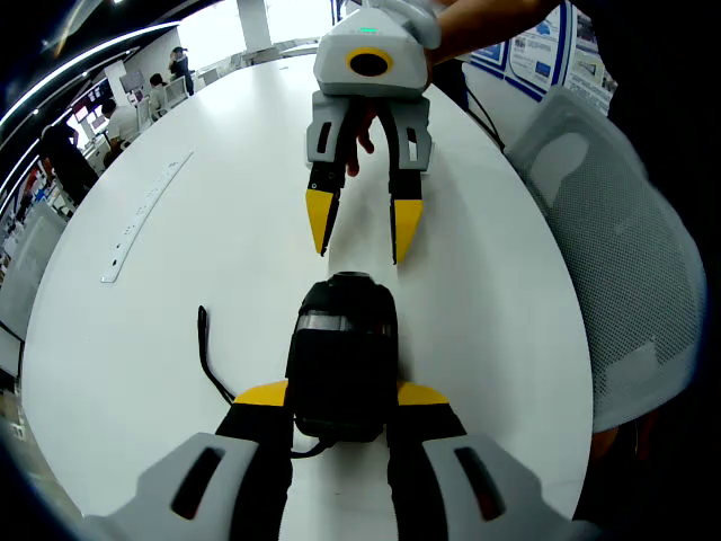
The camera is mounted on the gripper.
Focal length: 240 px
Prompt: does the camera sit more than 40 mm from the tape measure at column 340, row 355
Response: Yes.

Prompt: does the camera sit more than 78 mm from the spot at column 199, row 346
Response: Yes.

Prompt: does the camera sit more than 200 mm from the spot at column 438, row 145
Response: Yes.

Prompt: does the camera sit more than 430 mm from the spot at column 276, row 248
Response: No.

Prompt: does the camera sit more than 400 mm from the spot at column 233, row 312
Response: No.

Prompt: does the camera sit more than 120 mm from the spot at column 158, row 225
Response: Yes.

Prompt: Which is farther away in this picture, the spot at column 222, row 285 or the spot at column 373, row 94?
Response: spot at column 222, row 285

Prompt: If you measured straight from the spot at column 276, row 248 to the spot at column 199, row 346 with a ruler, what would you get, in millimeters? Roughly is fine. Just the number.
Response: 120

